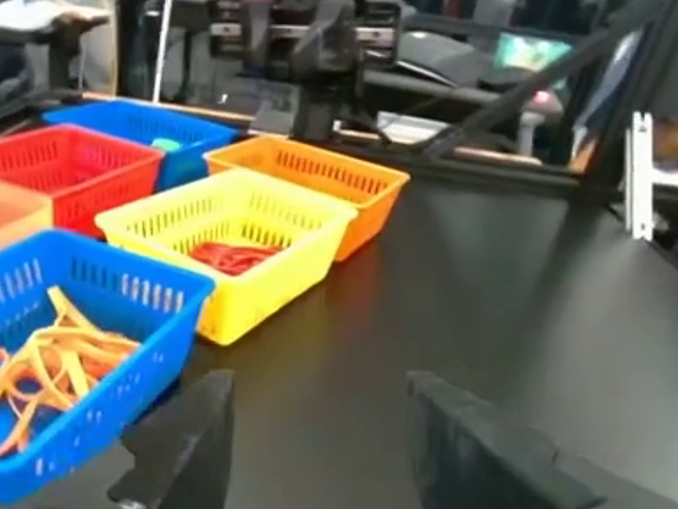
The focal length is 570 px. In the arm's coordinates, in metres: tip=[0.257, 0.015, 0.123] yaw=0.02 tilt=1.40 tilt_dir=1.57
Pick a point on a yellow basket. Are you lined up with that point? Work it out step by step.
Yellow basket: pixel (243, 209)
Where the gripper would land if it went straight down: below the picture
Error right in the picture ~ -0.020 m
Error up in the picture ~ 0.349 m
Picture right, in the arm's axes = (cos(yaw), sin(yaw)) = (cos(0.02), sin(0.02)) = (1.000, 0.020)
Picture up, in the arm's axes = (-sin(yaw), cos(yaw)) = (-0.020, 1.000)
Move = error right * picture right + error up * picture up = -0.020 * (1.000, 0.020) + 0.349 * (-0.020, 1.000) = (-0.027, 0.349) m
Target = tip + move = (0.257, 0.015) + (-0.027, 0.349) = (0.230, 0.364) m
Length of the move = sqrt((-0.027)**2 + 0.349**2) = 0.350 m
Lined up (within 0.02 m)? 0.350 >= 0.02, so no
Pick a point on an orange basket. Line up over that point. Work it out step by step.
Orange basket: pixel (360, 183)
Where the gripper would land if it went straight down: below the picture
Error right in the picture ~ 0.085 m
Error up in the picture ~ 0.424 m
Picture right, in the arm's axes = (cos(yaw), sin(yaw)) = (cos(0.02), sin(0.02)) = (1.000, 0.020)
Picture up, in the arm's axes = (-sin(yaw), cos(yaw)) = (-0.020, 1.000)
Move = error right * picture right + error up * picture up = 0.085 * (1.000, 0.020) + 0.424 * (-0.020, 1.000) = (0.077, 0.426) m
Target = tip + move = (0.257, 0.015) + (0.077, 0.426) = (0.334, 0.441) m
Length of the move = sqrt(0.077**2 + 0.426**2) = 0.433 m
Lined up before moving (within 0.02 m)? 0.433 >= 0.02, so no
